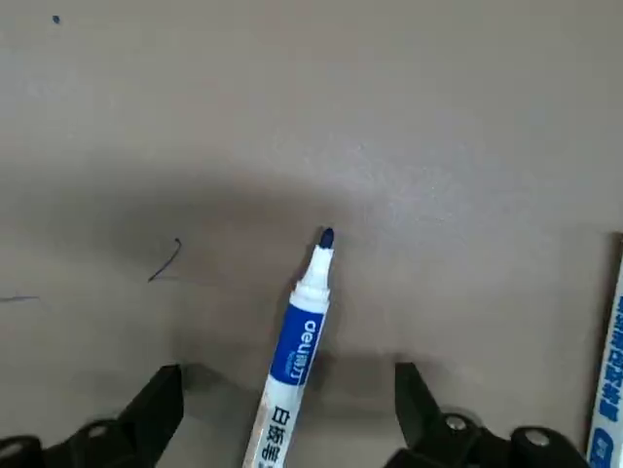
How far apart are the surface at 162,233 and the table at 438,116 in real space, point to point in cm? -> ~11.5 centimetres
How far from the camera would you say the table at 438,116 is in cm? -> ~14.3 centimetres
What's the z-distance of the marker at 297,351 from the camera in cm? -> ~13.5 centimetres
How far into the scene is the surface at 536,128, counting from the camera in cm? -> ~14.4 centimetres
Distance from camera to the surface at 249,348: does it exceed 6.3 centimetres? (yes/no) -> yes
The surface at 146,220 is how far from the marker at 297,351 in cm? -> ~7.5 centimetres
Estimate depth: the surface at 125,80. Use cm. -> ~14.0 centimetres
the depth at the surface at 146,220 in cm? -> ~14.4 centimetres
